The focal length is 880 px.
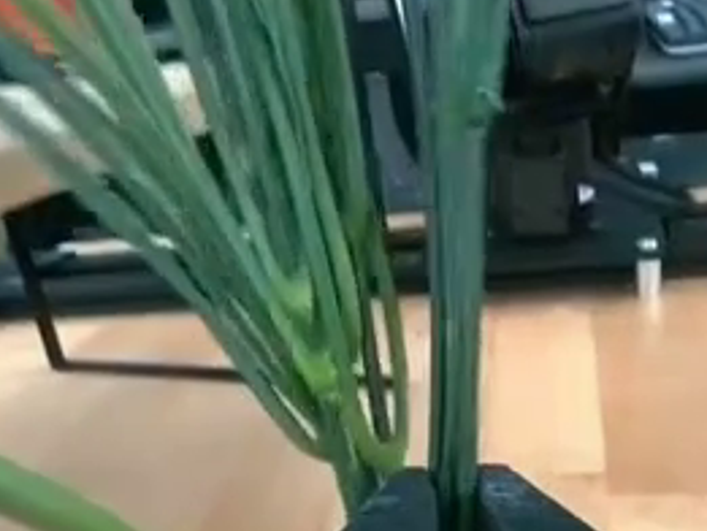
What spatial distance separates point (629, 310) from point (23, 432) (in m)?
0.30

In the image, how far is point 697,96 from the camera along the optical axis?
2.320ft

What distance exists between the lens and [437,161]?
10.5 centimetres

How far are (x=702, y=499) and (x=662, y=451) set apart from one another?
33 millimetres

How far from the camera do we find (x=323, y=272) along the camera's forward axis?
0.12 meters

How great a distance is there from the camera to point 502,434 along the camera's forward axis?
0.33m

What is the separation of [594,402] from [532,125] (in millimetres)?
166

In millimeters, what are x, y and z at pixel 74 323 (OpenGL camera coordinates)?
(-169, -36, -528)

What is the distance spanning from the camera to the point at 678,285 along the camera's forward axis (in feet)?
1.48

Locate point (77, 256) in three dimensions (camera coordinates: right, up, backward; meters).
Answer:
(-0.181, 0.005, -0.576)

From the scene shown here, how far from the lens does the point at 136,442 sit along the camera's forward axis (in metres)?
0.37

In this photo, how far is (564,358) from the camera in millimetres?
389

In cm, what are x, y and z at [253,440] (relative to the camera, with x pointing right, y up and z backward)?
(-4.2, -7.3, -35.8)

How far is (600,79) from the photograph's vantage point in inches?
17.71

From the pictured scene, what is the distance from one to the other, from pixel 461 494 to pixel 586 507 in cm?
20.1

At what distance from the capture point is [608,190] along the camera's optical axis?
486mm

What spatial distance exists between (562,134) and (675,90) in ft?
0.97

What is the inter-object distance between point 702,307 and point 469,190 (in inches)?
13.99
